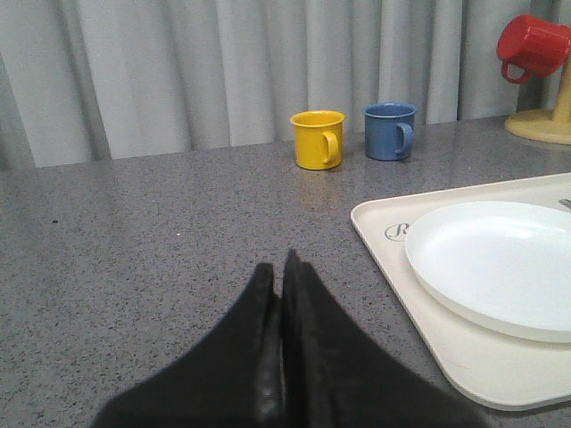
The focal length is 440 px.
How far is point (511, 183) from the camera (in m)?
0.514
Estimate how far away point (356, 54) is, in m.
0.732
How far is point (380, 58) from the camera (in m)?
0.733
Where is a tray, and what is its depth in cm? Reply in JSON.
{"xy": [504, 372], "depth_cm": 28.7}
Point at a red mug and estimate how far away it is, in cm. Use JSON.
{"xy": [533, 44], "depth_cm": 61.1}
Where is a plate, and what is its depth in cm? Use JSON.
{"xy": [491, 259], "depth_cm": 39.8}
